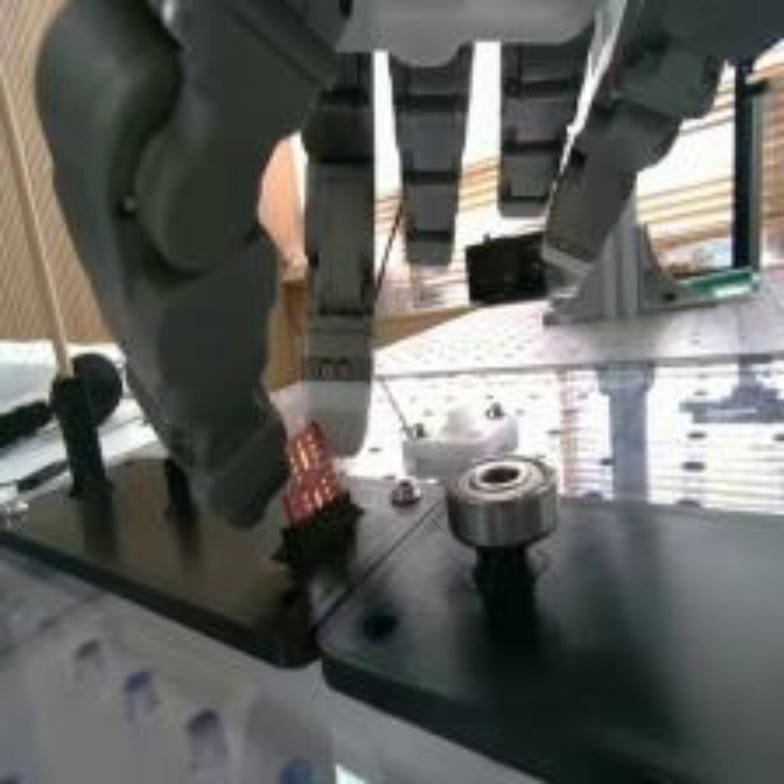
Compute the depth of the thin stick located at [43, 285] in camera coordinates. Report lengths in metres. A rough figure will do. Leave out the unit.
0.21
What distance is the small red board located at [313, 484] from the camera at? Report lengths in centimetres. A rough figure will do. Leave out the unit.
14
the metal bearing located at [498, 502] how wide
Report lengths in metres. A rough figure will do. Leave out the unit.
0.02
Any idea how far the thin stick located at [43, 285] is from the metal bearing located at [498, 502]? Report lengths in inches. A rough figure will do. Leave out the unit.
9
